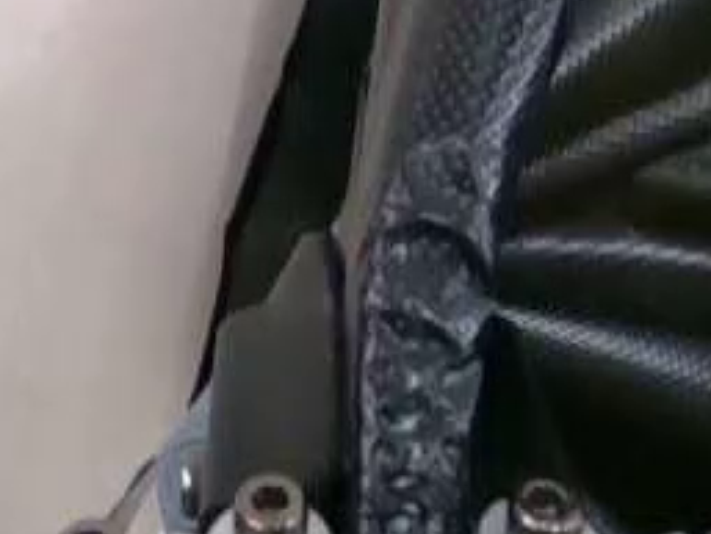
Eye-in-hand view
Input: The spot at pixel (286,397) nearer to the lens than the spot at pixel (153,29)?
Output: Yes
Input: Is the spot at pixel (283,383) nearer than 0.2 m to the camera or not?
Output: Yes
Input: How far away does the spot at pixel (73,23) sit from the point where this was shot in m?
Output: 0.381 m
